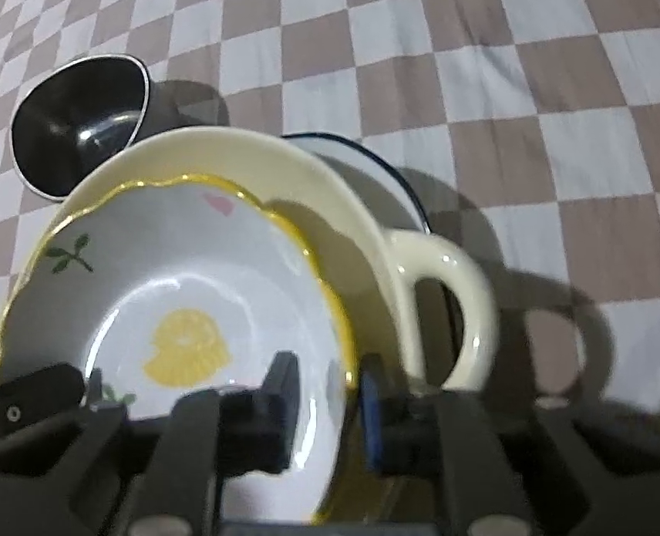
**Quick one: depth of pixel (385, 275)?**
About 0.150 m from the camera.

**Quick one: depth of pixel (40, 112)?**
About 0.302 m from the camera.

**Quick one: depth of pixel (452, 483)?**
About 0.068 m from the camera.

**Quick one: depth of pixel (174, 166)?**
About 0.193 m from the camera.

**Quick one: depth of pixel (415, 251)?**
About 0.145 m from the camera.

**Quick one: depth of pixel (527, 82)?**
About 0.226 m from the camera.

